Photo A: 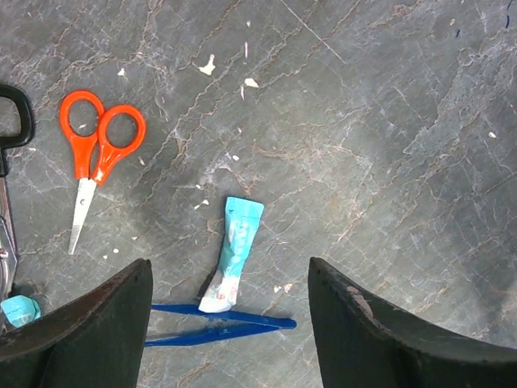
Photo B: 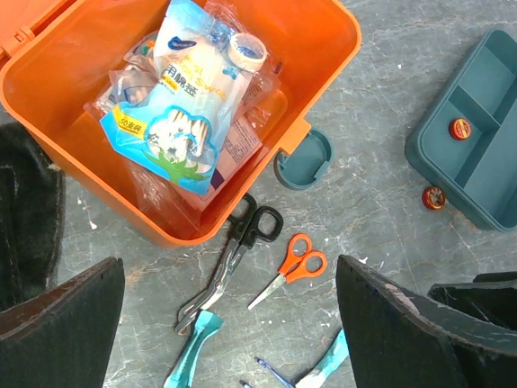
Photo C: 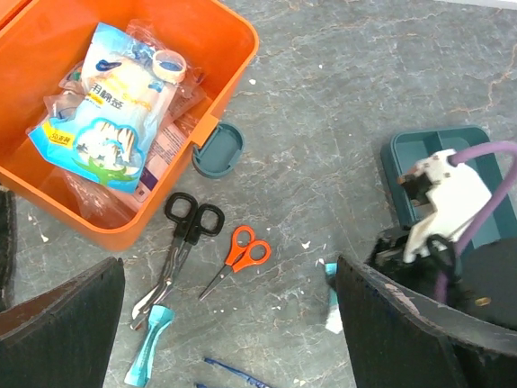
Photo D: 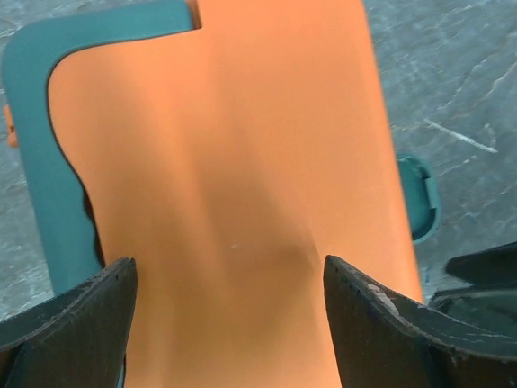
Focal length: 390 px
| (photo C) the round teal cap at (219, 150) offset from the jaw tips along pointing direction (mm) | 161 |
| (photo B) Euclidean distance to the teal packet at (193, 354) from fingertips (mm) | 221 |
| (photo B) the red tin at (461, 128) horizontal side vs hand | right |
